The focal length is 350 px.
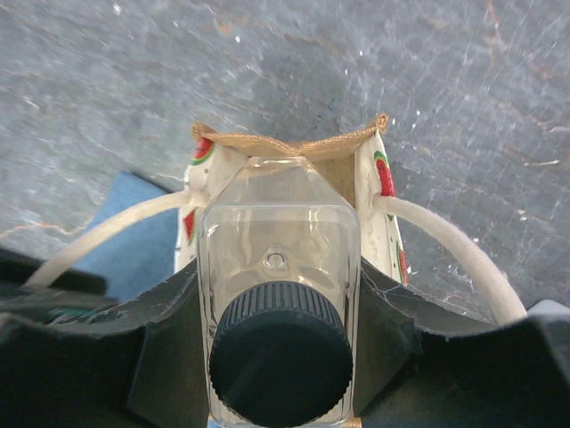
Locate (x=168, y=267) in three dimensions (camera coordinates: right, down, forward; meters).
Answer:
(-0.131, 0.059, 0.392)

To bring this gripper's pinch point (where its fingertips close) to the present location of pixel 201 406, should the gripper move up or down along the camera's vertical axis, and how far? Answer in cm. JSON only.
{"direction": "down", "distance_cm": 4.1}

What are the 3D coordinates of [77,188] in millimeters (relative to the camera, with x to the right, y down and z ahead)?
(-244, -31, 407)

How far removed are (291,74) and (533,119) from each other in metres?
0.25

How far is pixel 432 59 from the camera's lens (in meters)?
0.36

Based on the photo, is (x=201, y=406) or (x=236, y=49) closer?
(x=201, y=406)

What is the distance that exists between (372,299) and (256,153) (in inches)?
6.86

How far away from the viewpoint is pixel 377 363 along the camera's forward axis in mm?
89

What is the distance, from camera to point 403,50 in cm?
36.0

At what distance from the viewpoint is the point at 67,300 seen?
186 mm

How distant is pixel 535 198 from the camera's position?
35.6cm

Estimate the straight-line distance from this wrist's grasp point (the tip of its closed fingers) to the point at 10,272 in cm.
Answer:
15.0

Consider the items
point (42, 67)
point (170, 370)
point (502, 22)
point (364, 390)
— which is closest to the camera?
point (170, 370)

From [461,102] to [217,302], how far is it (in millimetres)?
354

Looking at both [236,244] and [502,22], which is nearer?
[236,244]

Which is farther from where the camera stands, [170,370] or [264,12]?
[264,12]

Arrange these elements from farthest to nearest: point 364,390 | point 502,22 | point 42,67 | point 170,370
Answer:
point 42,67 → point 502,22 → point 364,390 → point 170,370

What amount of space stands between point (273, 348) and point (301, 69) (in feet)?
1.14

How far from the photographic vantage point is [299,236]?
0.10 metres

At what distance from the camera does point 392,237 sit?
0.24m

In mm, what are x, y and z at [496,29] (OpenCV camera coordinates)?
(215, -188, 349)

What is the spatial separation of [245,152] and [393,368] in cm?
19.8

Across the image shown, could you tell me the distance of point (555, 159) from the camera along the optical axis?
0.35 meters

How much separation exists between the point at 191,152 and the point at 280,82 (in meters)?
0.12

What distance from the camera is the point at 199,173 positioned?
0.25 m

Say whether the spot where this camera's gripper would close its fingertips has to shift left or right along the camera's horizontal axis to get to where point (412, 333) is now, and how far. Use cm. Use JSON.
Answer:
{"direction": "right", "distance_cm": 2.6}

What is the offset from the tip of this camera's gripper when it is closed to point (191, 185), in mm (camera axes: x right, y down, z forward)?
(-65, -38, 99)
